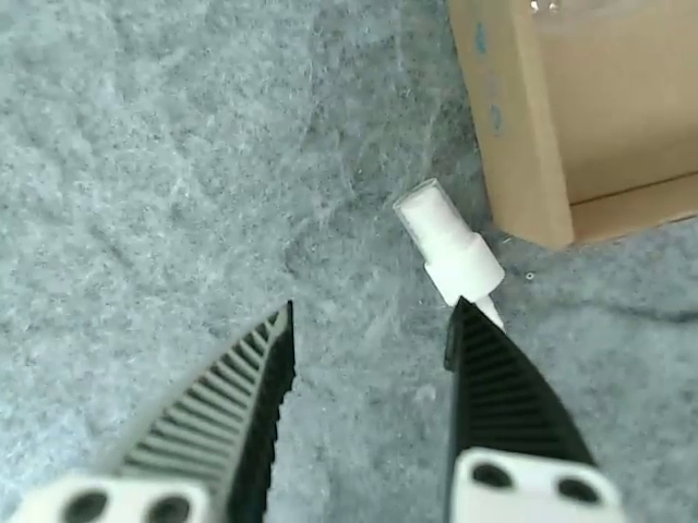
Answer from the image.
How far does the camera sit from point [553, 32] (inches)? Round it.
Estimated at 6 inches.
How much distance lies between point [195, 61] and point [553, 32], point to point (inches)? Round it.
5 inches
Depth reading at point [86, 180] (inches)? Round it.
Roughly 7 inches.
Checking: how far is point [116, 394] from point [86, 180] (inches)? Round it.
Just about 3 inches.
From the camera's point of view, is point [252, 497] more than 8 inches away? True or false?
false
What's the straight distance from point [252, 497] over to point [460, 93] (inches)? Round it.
5 inches or so.
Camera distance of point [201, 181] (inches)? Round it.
It's about 7 inches away.
